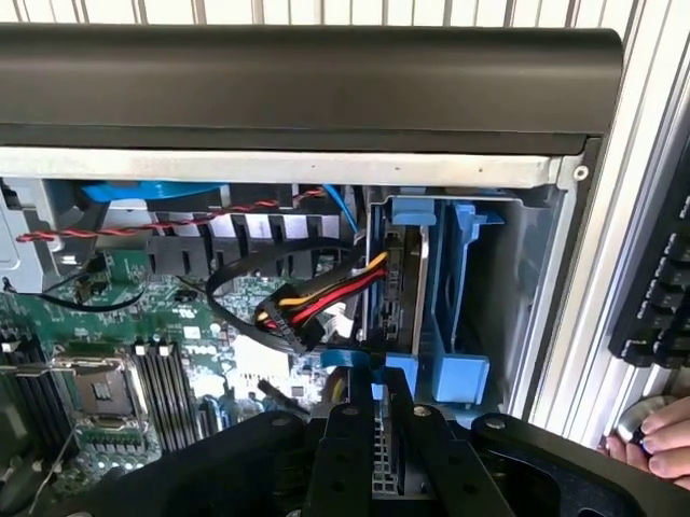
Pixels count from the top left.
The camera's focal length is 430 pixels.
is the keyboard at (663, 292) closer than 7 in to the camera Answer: No
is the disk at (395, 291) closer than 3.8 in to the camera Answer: No
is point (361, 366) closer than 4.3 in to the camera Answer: No
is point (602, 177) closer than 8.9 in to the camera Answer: No
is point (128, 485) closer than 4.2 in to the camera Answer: Yes
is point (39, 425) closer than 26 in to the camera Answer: Yes
